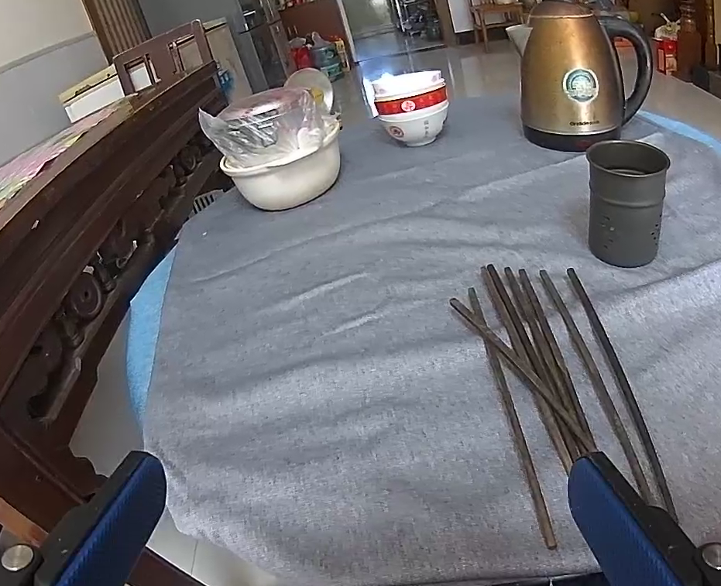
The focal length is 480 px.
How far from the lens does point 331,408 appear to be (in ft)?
1.208

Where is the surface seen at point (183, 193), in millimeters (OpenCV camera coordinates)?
(-320, -183, 813)

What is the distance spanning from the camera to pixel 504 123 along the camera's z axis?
2.423 feet

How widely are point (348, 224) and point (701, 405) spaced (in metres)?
0.441

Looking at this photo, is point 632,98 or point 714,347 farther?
point 632,98

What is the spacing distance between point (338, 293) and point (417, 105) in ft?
1.166

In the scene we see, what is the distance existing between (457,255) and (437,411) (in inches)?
7.65

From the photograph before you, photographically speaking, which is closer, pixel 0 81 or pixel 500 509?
pixel 500 509

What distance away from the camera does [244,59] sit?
2639 millimetres

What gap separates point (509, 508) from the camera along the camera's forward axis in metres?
0.257

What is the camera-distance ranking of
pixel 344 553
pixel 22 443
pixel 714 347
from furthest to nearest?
pixel 22 443 > pixel 714 347 > pixel 344 553

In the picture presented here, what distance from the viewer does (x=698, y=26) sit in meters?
2.205

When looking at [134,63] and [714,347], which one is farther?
[134,63]

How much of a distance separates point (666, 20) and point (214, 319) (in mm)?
3652

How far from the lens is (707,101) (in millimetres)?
2146

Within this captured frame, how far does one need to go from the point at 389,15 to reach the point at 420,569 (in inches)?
207.09

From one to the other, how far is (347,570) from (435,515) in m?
0.063

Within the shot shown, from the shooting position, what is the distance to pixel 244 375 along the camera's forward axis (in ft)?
1.383

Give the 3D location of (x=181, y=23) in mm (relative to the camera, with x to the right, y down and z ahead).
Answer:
(-1126, -1722, 2517)

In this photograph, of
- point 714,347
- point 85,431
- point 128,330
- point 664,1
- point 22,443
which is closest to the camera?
point 714,347

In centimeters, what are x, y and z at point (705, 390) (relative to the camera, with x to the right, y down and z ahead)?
(25.8, 6.9, 28.1)

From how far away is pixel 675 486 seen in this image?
9.32 inches

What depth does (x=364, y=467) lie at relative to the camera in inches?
12.09
